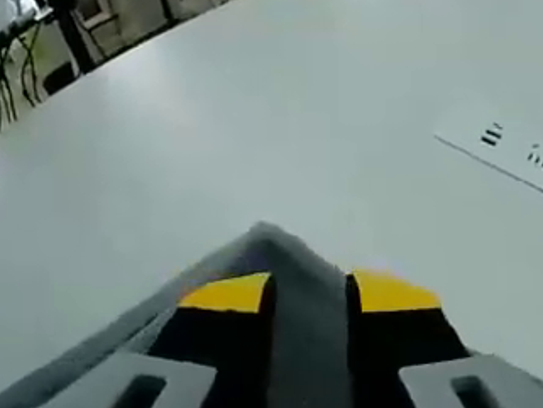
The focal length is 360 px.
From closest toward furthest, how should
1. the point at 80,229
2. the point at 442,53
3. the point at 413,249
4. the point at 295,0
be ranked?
the point at 413,249 < the point at 80,229 < the point at 442,53 < the point at 295,0

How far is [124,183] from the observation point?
290mm

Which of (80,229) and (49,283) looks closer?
(49,283)

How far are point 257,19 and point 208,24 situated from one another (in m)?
0.083

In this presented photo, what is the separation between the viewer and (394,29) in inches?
14.28

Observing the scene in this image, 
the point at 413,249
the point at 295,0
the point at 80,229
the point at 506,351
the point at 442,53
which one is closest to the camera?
the point at 506,351

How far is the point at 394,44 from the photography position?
13.41 inches

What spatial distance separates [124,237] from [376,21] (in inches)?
14.72

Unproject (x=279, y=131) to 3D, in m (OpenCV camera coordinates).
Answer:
(0.007, -0.060, 0.291)

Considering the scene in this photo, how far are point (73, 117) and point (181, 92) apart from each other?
153 millimetres

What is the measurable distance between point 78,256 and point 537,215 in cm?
32.3

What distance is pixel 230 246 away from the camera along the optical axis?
0.755 ft

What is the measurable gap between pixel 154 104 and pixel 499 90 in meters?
0.349

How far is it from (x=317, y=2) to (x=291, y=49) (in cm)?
15.1

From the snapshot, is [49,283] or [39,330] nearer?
[39,330]

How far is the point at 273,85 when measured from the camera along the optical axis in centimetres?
33.7

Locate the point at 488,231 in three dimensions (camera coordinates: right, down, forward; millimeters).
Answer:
(130, 23, 190)

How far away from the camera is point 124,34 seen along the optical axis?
2551 millimetres

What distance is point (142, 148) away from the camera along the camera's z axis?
1.040ft

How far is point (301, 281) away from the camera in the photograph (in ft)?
0.666

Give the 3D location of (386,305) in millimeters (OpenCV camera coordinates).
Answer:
(30, 29, 92)

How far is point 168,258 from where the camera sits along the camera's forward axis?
0.766 feet

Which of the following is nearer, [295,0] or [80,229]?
[80,229]
